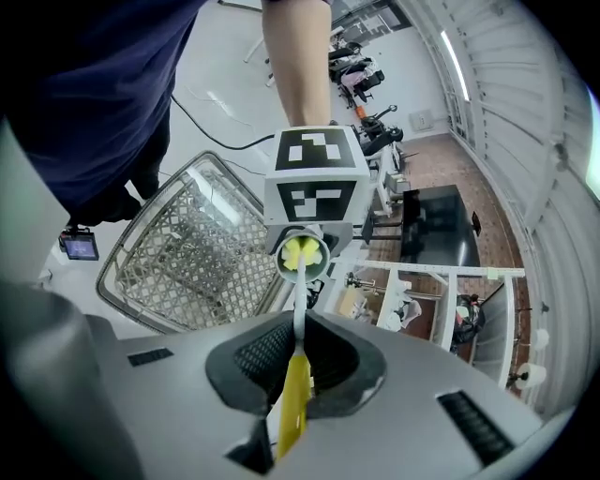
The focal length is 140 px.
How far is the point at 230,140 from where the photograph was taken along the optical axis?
1.04 m

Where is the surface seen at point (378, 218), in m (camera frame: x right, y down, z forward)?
(1.152, -0.345, 1.974)

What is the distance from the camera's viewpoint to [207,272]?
0.44 meters

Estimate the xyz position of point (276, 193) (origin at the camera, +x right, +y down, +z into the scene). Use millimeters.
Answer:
(-17, -33, 93)

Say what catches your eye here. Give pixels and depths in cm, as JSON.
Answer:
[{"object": "brush", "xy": [301, 309], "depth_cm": 10.7}]

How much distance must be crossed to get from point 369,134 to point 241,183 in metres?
3.31

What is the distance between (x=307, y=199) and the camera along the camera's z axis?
98 mm

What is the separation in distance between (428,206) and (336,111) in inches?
107.97

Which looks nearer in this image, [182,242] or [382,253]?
[182,242]

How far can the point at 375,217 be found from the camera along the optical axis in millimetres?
1680

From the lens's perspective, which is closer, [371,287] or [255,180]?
[371,287]

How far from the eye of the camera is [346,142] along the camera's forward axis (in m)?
0.09

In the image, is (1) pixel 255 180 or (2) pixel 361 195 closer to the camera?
(2) pixel 361 195

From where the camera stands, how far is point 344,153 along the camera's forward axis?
0.272 feet

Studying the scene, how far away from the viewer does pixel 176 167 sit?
30.06 inches

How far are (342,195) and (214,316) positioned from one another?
58.7cm

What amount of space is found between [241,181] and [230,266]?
13.07 inches

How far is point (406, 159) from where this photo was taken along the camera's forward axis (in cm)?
263.4
